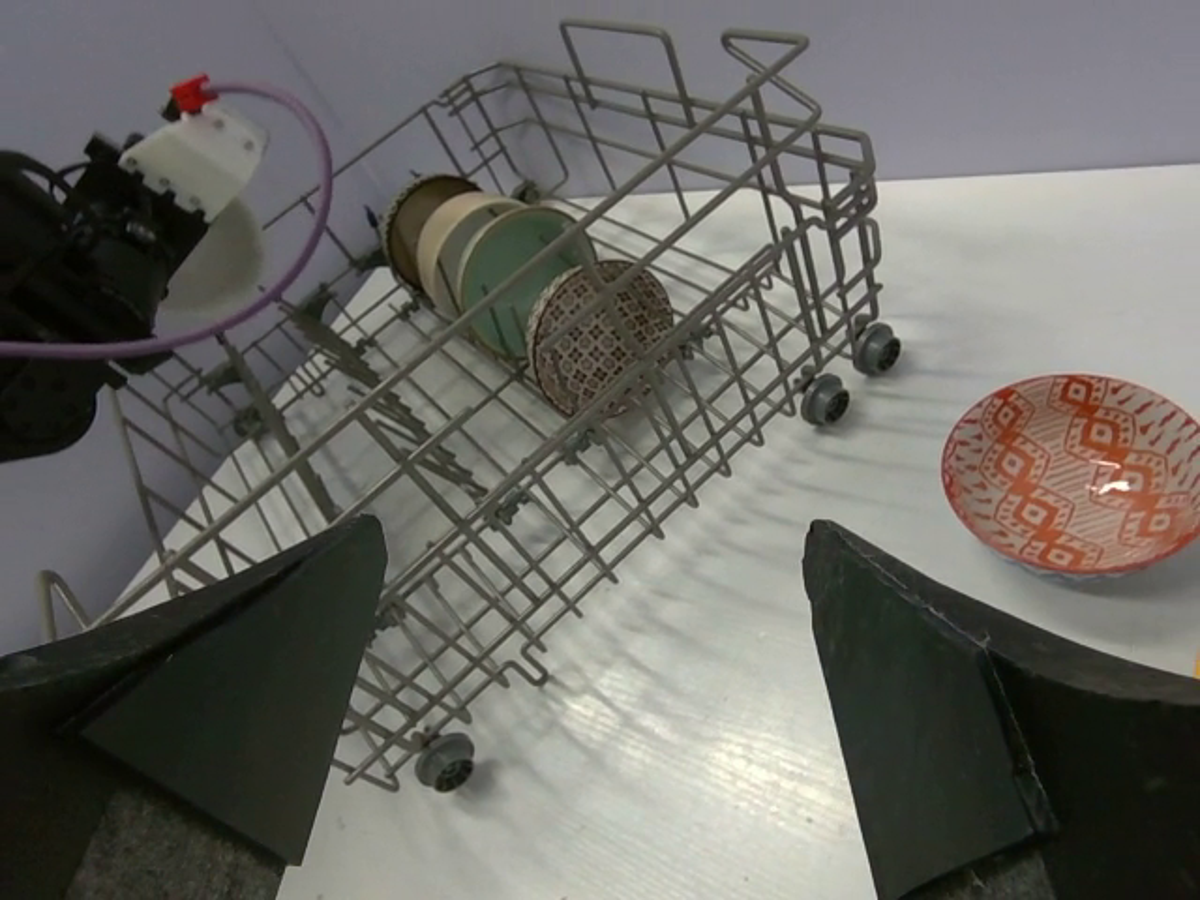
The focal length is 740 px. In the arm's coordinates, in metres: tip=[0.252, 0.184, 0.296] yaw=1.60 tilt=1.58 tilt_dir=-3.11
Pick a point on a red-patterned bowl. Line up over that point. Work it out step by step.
Red-patterned bowl: at (1069, 469)
Spot straight below the gripper: (847, 843)
Error right in the picture ≈ 0.156 m
Error up in the picture ≈ 0.171 m
Picture right, in the arm's axes = (cos(yaw), sin(yaw)) = (cos(1.60), sin(1.60)) = (-0.029, 1.000)
Picture up, in the arm's axes = (-sin(yaw), cos(yaw)) = (-1.000, -0.029)
Move = error right × picture right + error up × picture up = 0.156 × (-0.029, 1.000) + 0.171 × (-1.000, -0.029) = (-0.176, 0.151) m
Goal = tip + move = (0.252, 0.184) + (-0.176, 0.151) = (0.076, 0.335) m
Length of the move = √((-0.176)² + 0.151²) = 0.232 m
Lined up to begin with (within 0.02 m)? 0.232 ≥ 0.02, so no
